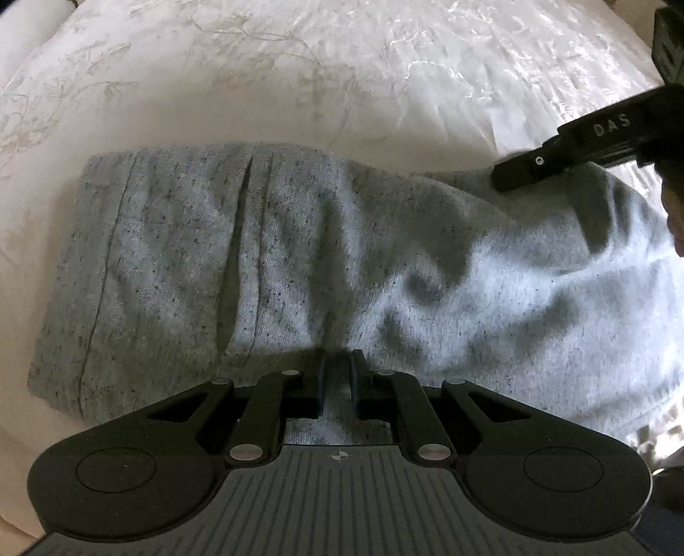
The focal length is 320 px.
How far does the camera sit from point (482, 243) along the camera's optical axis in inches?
5.46

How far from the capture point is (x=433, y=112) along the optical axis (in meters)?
0.20

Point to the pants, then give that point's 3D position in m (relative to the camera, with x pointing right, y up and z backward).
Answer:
(265, 265), at (-0.032, 0.009, -0.136)

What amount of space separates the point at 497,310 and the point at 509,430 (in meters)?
0.09

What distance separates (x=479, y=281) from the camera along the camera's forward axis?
0.14 m

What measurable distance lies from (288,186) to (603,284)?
19.7 cm

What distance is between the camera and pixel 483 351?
140 millimetres

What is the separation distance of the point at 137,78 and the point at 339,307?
262mm

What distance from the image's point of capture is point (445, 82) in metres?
0.21

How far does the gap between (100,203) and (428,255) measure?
17.6 centimetres

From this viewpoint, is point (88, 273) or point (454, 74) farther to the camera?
point (454, 74)

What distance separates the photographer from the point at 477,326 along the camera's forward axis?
0.462 feet

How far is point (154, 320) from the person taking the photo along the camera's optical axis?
0.13 meters

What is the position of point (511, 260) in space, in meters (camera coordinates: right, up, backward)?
(0.088, 0.014, -0.144)

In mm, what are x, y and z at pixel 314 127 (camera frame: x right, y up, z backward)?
(-15, 101, -183)

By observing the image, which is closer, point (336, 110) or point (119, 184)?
point (119, 184)

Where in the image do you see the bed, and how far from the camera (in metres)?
(299, 64), 0.202 metres

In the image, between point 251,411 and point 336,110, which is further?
point 336,110

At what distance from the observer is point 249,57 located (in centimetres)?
20.1
